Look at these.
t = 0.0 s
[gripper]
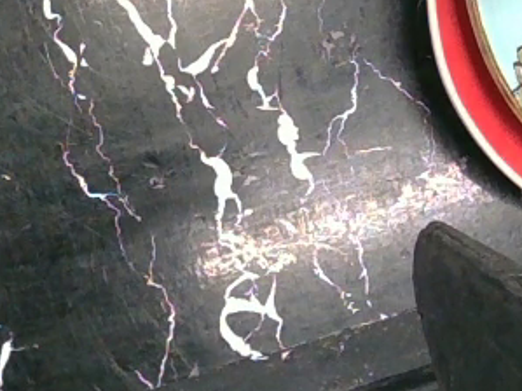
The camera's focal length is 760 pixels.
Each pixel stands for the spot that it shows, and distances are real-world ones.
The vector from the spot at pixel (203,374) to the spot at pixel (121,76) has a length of 13.3 centimetres.
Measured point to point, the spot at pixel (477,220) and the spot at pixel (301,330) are 9.1 centimetres apart.
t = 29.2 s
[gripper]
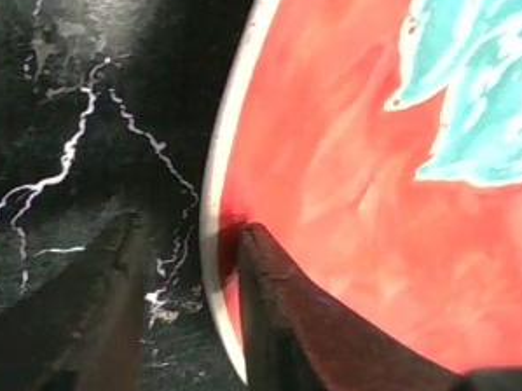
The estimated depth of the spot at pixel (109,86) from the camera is 14.7 centimetres.
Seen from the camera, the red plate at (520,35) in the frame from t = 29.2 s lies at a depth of 17.6 centimetres.
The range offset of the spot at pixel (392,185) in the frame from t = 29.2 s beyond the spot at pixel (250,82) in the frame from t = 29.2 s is 4.8 centimetres.
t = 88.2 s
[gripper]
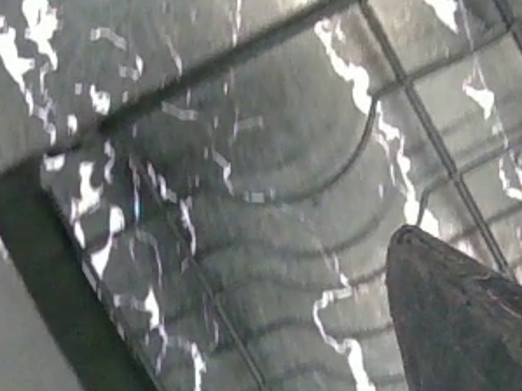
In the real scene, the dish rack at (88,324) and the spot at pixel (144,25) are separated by 11.4 centimetres, point to point.
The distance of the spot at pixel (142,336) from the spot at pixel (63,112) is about 8.9 centimetres.
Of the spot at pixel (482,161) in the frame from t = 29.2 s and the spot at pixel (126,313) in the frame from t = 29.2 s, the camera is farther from the spot at pixel (482,161) in the frame from t = 29.2 s.
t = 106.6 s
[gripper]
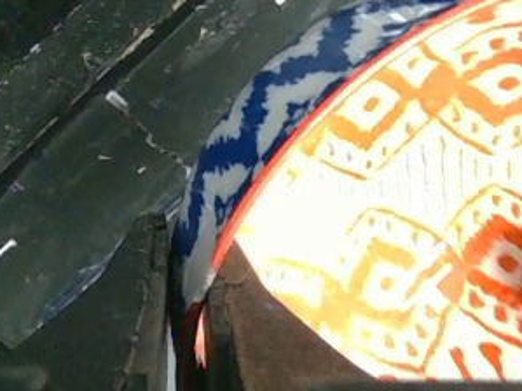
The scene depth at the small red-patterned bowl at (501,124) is 16.8 centimetres.
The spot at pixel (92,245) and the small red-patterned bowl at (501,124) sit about 20.2 centimetres from each other.
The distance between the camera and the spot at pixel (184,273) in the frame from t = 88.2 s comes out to 28.2 centimetres.
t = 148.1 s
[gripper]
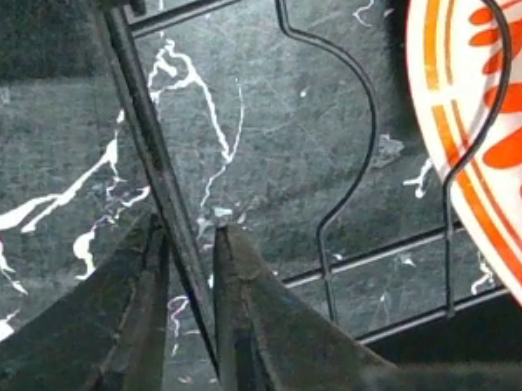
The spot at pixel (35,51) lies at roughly 16.7 centimetres from the camera.
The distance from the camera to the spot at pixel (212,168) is 20.5 centimetres.
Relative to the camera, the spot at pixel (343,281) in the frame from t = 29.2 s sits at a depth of 18.7 centimetres.
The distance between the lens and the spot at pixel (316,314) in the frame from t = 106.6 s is 17.9 centimetres.
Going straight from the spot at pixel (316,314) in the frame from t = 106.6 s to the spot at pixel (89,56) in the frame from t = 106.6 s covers 14.2 centimetres.
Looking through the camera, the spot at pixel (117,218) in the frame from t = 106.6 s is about 32.2 centimetres away.
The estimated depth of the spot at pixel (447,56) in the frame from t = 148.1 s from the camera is 18.6 centimetres.
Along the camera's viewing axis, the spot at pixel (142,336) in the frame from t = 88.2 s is 28.7 centimetres out.
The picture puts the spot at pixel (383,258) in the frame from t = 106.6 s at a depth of 18.4 centimetres.
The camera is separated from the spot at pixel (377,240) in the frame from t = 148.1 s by 24.5 centimetres.
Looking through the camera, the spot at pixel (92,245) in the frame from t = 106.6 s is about 32.2 centimetres away.
